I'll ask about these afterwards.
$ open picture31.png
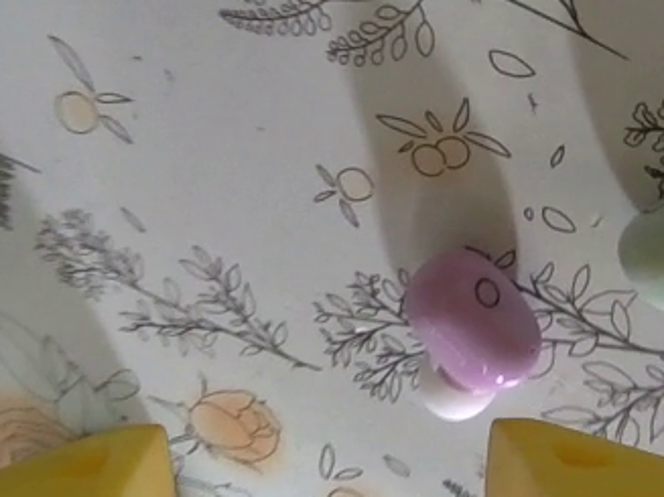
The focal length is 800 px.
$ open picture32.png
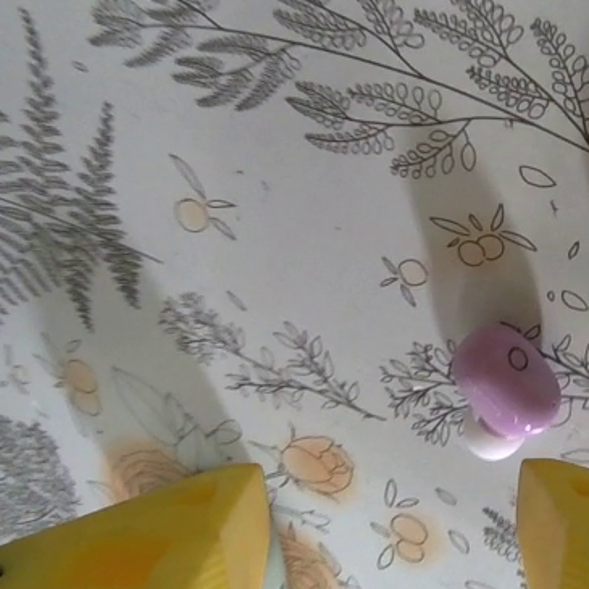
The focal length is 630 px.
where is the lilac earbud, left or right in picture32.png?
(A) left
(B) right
B
